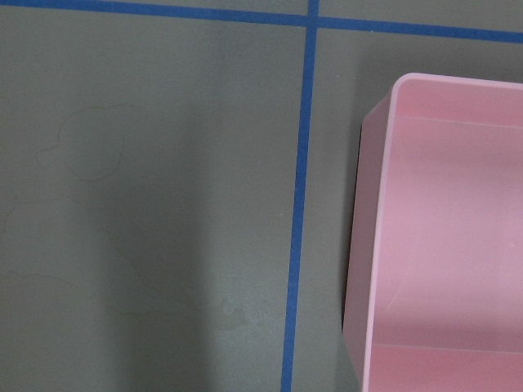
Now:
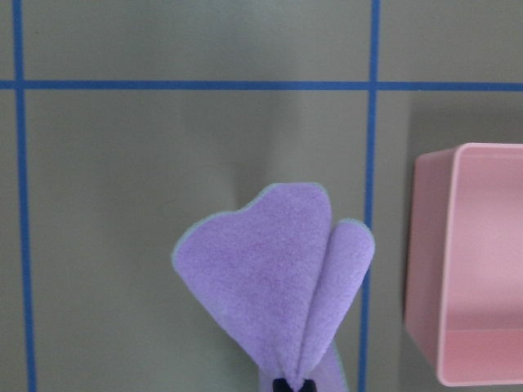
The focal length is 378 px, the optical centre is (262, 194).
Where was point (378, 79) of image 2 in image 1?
[318, 14]
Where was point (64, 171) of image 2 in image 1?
out of view
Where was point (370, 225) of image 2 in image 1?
[303, 202]
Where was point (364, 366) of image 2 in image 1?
[287, 384]
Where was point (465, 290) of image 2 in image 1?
[424, 293]
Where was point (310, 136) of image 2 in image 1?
[230, 81]
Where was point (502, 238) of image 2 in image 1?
[475, 228]
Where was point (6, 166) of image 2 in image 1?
out of view
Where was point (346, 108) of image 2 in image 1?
[277, 48]
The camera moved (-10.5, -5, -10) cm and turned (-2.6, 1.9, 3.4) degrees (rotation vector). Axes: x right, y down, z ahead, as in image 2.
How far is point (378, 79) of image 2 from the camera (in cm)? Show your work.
Match in image 1: (318, 14)
Lens distortion: small
Without the rotation = (318, 14) rotated by (2.6, -1.9, -3.4) degrees = (295, -9)
Disparity in y = -9 - 79 = -88 px
Pixels from centre = -9 - 194 = -203 px
Depth = (focal length × move down - pixels from centre × move ahead) / disparity = (378 × (-5) - (-203) × (-10)) / (-88) = (-1890 - 2030) / (-88) = -3920 / (-88) = 44.5 cm
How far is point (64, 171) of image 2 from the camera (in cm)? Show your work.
Match in image 1: out of view, so can't triangulate
Estimated depth ≈ 42.9 cm
